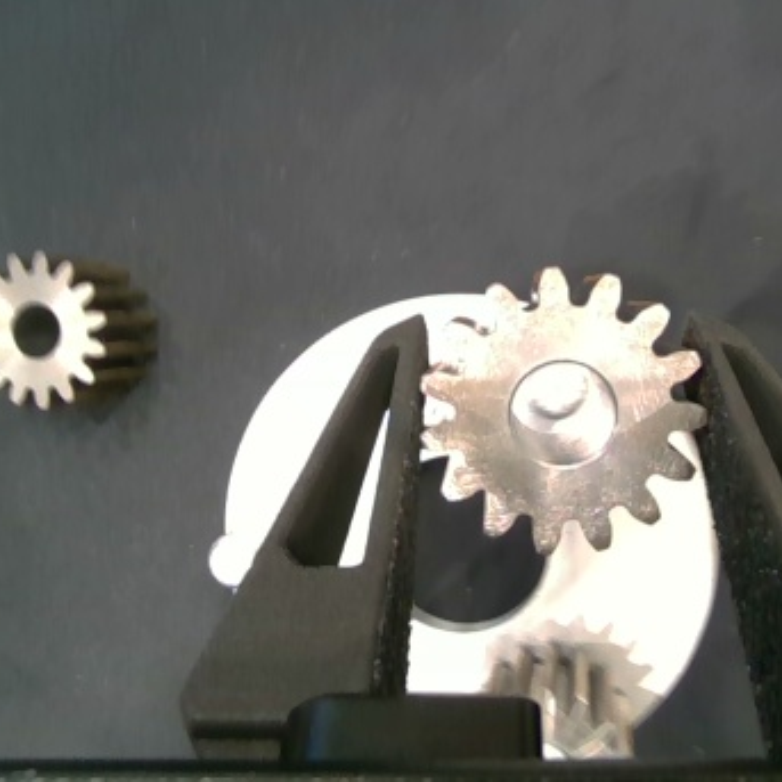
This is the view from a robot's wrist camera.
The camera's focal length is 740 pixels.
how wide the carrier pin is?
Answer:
15 millimetres.
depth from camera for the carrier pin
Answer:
109 millimetres.
